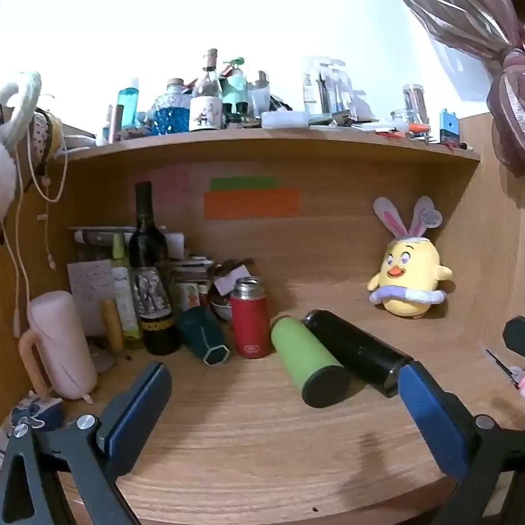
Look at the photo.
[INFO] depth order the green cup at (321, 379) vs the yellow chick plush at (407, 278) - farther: The yellow chick plush
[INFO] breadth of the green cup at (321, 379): 6.1 cm
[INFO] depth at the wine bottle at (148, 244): 39.5 cm
